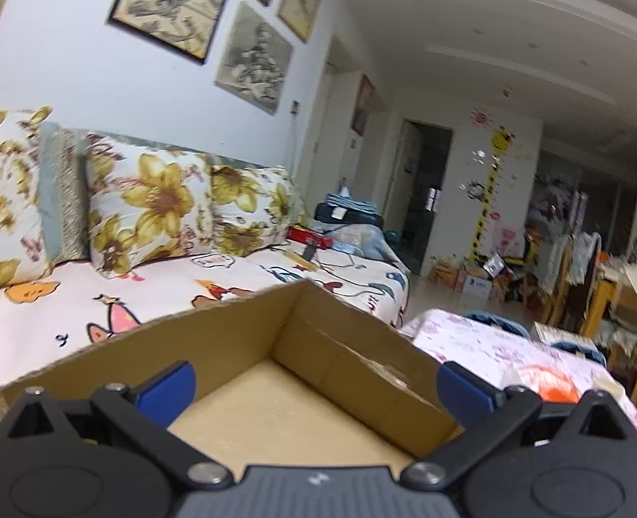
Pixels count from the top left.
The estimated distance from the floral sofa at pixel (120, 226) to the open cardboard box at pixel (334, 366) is 75 centimetres.
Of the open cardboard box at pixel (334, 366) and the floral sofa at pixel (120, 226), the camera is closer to the open cardboard box.
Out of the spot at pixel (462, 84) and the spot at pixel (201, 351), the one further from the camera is the spot at pixel (462, 84).
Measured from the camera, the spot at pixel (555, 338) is 101 centimetres away.
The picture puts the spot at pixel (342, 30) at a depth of 234 centimetres.
